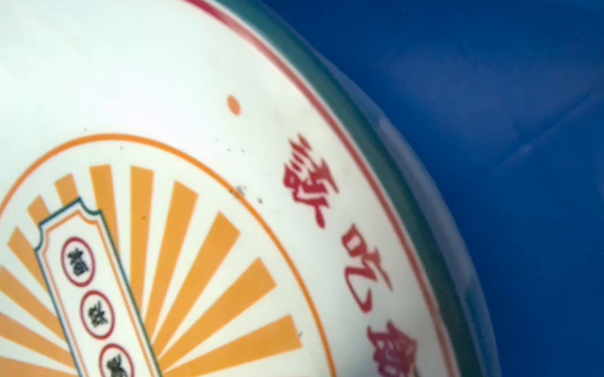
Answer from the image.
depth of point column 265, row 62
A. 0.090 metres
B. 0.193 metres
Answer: A. 0.090 metres
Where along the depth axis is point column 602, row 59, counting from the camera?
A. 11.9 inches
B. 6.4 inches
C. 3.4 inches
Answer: C. 3.4 inches
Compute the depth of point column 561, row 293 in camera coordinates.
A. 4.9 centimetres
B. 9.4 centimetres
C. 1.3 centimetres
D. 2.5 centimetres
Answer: B. 9.4 centimetres
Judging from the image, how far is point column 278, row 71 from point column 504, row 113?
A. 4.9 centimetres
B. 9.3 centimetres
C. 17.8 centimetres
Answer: A. 4.9 centimetres
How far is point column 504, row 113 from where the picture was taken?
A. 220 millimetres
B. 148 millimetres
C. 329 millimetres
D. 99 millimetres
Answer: D. 99 millimetres
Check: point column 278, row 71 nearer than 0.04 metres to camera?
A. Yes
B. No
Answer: B. No
